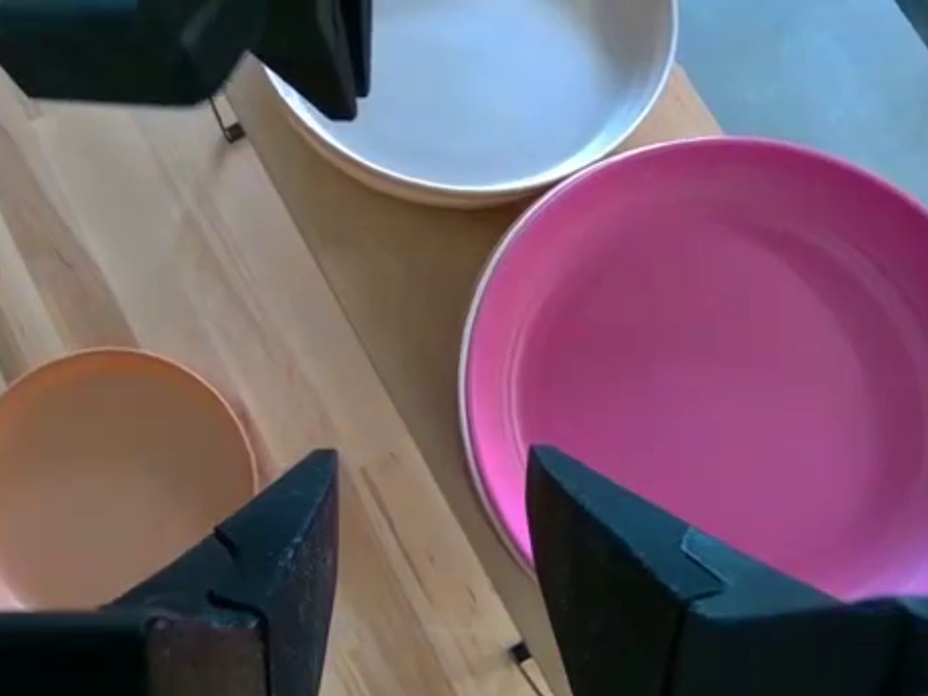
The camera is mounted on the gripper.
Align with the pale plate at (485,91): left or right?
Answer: Right
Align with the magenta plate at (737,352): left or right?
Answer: Right
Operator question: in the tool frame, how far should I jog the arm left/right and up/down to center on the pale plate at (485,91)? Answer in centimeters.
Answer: Right: 4.0 centimeters / up: 6.9 centimeters
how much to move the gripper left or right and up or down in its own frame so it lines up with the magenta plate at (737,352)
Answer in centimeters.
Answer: Right: 13.6 centimeters / down: 3.2 centimeters
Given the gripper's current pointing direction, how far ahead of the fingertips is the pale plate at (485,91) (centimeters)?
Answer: 23.3 centimeters
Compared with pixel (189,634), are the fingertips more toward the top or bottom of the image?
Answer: Top
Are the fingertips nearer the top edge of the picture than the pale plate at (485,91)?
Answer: No
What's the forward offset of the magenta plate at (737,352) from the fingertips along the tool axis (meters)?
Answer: 0.153 meters
